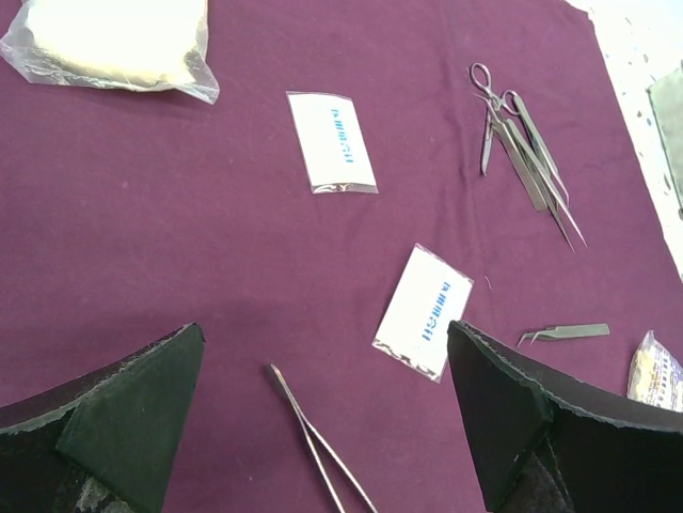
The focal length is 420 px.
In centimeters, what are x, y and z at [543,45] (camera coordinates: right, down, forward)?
(21.9, -24.0, 46.1)

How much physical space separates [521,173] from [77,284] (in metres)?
0.33

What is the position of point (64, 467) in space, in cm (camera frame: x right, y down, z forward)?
(-5.1, 3.7, 7.3)

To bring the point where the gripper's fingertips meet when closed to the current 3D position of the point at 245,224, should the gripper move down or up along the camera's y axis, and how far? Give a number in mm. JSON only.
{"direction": "up", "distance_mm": 43}

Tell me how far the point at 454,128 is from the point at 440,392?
0.20 metres

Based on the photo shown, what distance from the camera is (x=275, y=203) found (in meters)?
0.23

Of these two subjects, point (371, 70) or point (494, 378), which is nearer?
point (494, 378)

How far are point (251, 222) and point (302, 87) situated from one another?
0.347 ft

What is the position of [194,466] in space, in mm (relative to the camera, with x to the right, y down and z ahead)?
(-65, 88, 175)

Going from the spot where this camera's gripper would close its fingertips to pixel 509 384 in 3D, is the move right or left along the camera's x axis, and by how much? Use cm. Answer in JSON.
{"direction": "right", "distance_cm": 4.5}

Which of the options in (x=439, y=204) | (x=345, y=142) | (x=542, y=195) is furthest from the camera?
(x=542, y=195)

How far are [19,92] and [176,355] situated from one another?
15.6cm

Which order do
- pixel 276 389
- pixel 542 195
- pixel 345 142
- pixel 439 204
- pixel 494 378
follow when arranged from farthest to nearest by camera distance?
pixel 542 195, pixel 439 204, pixel 345 142, pixel 276 389, pixel 494 378

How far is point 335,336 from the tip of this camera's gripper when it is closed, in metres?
0.08

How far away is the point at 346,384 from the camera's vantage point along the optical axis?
0.22 metres

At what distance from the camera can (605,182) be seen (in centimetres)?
43.0

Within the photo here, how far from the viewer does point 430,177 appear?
11.85 inches

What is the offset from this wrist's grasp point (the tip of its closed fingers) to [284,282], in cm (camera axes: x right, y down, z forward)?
(-2.6, -1.2, 7.3)

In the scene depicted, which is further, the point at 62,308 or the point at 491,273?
the point at 491,273

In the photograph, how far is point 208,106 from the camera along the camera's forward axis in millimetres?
231

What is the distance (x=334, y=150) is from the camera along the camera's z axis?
26.5cm

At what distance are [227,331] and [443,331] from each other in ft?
0.43

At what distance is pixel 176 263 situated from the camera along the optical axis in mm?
197

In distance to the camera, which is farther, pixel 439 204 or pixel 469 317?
pixel 439 204

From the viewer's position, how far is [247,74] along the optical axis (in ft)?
0.82

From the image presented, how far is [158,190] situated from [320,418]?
0.14 m

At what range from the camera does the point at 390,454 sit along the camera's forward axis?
0.22 m
